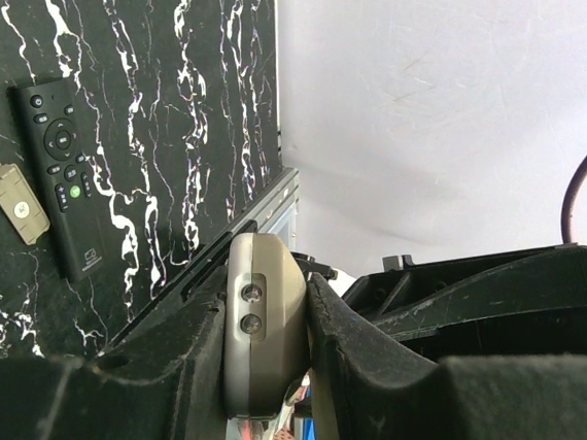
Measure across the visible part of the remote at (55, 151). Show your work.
Actual size ~ 14.8 cm
Edges: (38, 85), (87, 275)
Size in pixels = sqrt((87 - 38)**2 + (275 - 85)**2) = 196 px
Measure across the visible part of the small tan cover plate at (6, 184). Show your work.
Actual size ~ 2.3 cm
Edges: (3, 211), (32, 191)
Size in pixels = sqrt((32 - 3)**2 + (211 - 191)**2) = 35 px
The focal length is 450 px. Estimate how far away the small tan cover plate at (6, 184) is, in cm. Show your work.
Depth = focal length * actual size / size in pixels = 450 * 2.3 / 35 = 29.6 cm
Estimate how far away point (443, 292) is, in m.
0.177
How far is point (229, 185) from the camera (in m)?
0.598
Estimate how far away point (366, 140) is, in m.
0.752
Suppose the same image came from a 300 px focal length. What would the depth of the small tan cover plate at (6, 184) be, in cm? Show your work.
Depth = focal length * actual size / size in pixels = 300 * 2.3 / 35 = 19.7 cm
